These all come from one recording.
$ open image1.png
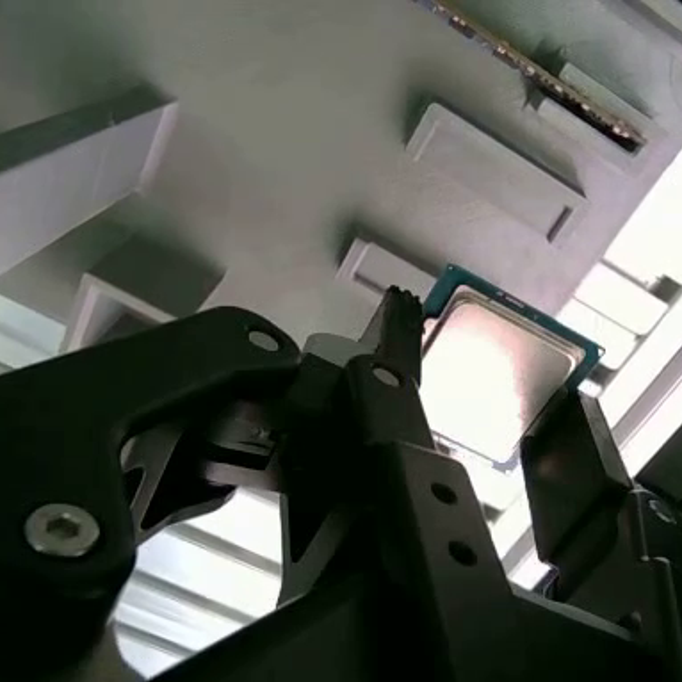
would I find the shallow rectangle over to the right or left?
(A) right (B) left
A
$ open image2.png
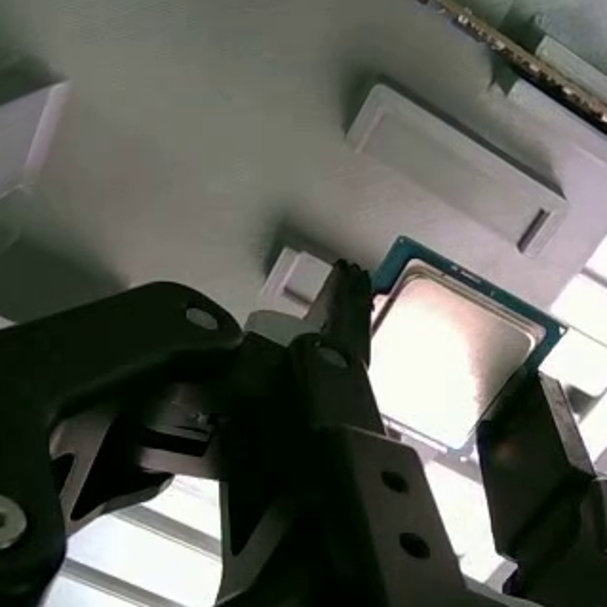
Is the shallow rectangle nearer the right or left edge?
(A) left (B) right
B
